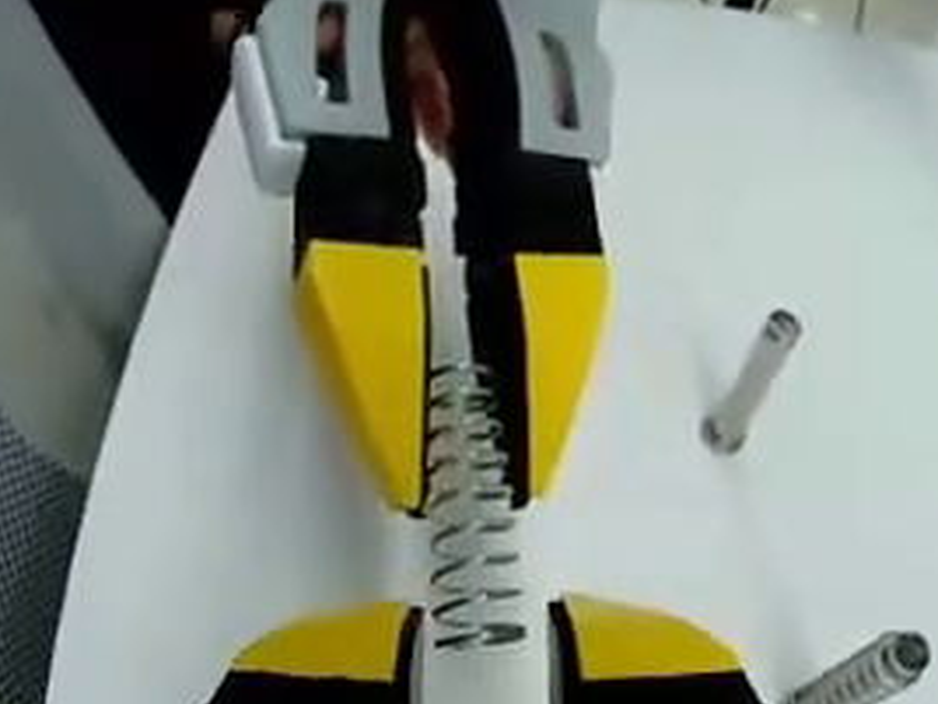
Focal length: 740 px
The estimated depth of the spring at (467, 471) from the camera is 127 mm.
